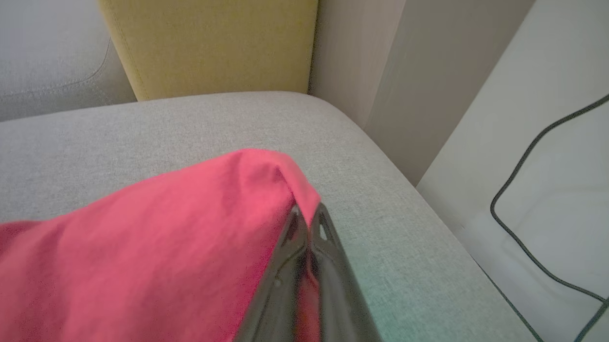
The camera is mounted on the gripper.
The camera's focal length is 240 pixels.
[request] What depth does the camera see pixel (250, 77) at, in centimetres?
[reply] 40.2 centimetres
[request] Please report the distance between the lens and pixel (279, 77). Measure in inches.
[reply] 16.7 inches
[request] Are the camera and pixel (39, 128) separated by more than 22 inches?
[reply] no
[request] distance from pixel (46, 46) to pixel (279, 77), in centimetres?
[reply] 42.0 centimetres
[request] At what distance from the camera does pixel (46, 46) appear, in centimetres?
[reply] 41.7 centimetres
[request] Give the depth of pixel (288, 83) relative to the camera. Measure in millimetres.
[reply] 439 millimetres
